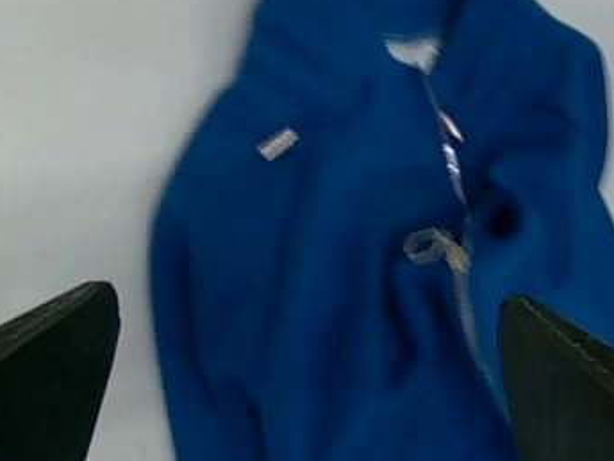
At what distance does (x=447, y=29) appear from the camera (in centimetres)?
50.1

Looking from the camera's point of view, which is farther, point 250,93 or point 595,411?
point 250,93

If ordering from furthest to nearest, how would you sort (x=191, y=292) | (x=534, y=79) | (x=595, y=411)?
(x=534, y=79) > (x=191, y=292) > (x=595, y=411)

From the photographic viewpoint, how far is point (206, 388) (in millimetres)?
406

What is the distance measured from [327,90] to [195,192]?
0.340 feet

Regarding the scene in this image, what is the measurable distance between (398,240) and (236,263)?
0.337 ft

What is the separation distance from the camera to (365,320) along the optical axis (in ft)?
1.354

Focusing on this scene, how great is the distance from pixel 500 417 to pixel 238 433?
0.159m

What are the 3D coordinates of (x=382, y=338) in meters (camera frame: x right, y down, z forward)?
(0.045, 0.064, 0.413)

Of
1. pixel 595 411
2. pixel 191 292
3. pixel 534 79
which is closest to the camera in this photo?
pixel 595 411

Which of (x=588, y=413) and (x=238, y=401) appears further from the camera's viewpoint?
(x=238, y=401)

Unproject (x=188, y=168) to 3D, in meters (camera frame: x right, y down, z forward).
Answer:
(-0.070, -0.037, 0.419)

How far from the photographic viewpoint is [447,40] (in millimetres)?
496

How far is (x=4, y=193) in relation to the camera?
0.379 meters

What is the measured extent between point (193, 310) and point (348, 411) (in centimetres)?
10.5

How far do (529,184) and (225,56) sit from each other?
225mm

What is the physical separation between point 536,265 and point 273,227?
18.2cm

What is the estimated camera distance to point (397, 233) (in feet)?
1.429

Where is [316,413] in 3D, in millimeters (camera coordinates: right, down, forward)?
(6, 102, 392)

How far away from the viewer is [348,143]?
0.437m

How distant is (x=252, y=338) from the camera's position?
1.304ft

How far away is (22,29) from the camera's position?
0.392m

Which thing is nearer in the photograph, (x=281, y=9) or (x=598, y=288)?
(x=281, y=9)
